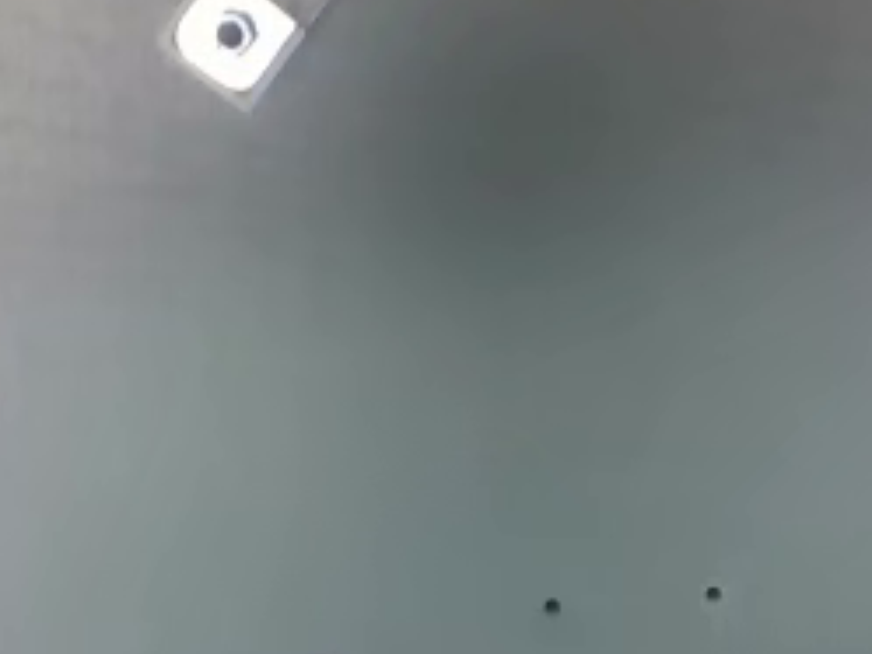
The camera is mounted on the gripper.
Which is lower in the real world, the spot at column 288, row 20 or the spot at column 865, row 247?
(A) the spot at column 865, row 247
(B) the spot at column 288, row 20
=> A
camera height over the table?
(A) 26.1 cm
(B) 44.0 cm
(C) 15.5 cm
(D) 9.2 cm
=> B
